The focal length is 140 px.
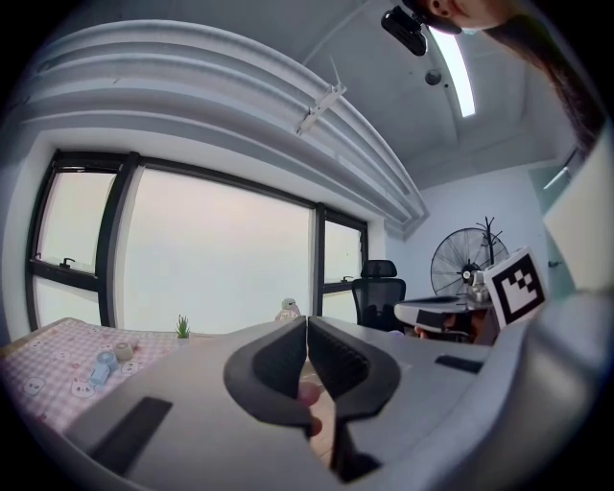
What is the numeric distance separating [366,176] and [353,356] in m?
1.617

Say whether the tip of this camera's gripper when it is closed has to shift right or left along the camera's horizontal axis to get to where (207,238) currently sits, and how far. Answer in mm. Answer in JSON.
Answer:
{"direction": "left", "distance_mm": 718}

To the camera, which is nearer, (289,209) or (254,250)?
(254,250)

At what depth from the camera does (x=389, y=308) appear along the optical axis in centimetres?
115.6

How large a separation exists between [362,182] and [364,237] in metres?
0.825

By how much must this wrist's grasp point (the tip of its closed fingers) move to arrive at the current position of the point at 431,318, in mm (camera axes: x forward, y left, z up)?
(24, -147, -38)

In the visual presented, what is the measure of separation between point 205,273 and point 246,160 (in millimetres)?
830

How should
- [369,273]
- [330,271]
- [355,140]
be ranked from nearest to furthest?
[355,140], [369,273], [330,271]

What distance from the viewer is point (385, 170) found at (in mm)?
1323

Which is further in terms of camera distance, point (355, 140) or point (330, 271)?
point (330, 271)

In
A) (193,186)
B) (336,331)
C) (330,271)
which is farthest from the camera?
(330,271)

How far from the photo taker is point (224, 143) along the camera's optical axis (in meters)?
0.718

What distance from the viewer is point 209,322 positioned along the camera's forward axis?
2.785 ft

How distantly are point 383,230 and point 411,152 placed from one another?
1993mm

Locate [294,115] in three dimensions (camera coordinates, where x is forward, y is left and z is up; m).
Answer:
(0.714, 0.075, 0.802)

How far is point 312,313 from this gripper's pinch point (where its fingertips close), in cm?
140.0

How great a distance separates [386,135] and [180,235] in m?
3.128

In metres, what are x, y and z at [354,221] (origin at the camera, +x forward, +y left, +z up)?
(1.882, -0.653, 0.325)

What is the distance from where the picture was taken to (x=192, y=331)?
0.764 m

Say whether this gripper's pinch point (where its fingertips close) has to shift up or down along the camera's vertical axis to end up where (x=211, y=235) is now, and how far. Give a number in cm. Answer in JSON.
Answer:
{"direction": "up", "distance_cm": 12.3}

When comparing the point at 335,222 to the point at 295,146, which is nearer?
the point at 295,146

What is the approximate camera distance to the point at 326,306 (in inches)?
58.31

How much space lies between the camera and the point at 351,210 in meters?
1.667

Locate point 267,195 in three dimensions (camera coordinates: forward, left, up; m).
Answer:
(1.231, 0.349, 0.448)

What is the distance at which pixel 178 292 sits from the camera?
76.1 centimetres

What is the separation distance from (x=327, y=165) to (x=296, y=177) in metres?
0.373

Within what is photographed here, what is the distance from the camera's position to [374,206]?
172.7cm
